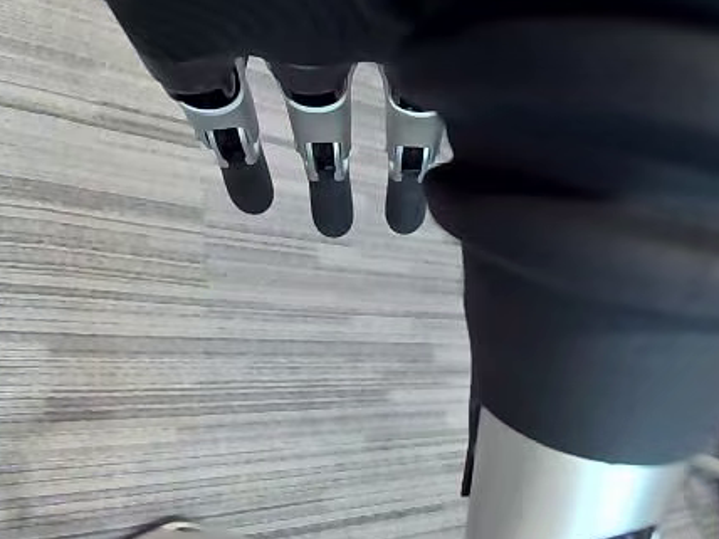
Q: How far back from the lens is pixel x=484, y=435 (centimeters)? Digits only.
A: 7.6
Q: ok so pixel x=341, y=282 and pixel x=457, y=118, which one is further away from the camera in this shot
A: pixel x=341, y=282
Q: Which of pixel x=239, y=123 or pixel x=126, y=12 is the shorter distance from the camera?
A: pixel x=126, y=12
Q: From this vantage point, how far off is pixel x=83, y=96 (centimeters)? Digits only.
A: 66.9
Q: Would pixel x=558, y=523 be more than 20 cm from the camera in this shot? Yes or no?
A: no
